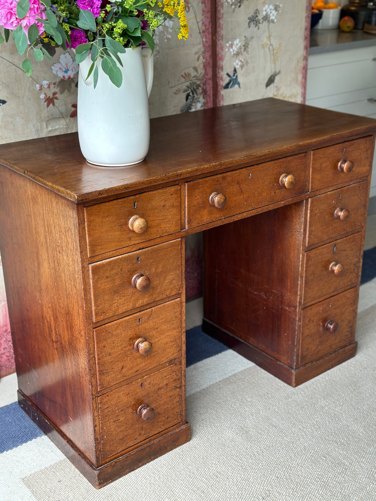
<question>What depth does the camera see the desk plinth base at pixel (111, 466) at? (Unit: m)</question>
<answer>Roughly 2.284 m.</answer>
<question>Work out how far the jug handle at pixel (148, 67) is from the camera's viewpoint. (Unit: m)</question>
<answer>Somewhere near 2.176 m.</answer>
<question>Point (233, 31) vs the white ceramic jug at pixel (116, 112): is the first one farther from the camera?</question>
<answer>Yes</answer>
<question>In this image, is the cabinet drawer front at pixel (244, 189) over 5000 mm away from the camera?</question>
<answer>No</answer>
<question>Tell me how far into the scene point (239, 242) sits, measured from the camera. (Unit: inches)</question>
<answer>Depth: 108.8 in.</answer>
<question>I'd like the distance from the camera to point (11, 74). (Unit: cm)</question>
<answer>I'd say 239.2 cm.</answer>
